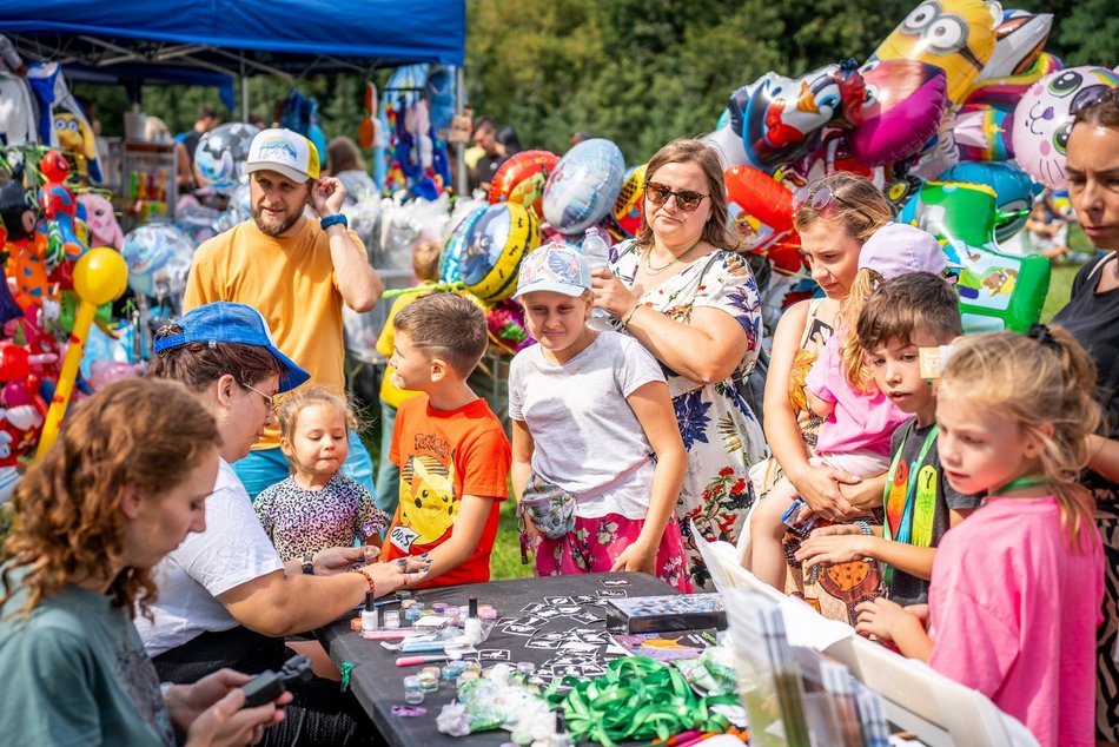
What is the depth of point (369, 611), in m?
2.453
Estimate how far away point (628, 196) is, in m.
5.582
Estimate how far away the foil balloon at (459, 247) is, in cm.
559.8
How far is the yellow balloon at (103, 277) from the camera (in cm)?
618.0
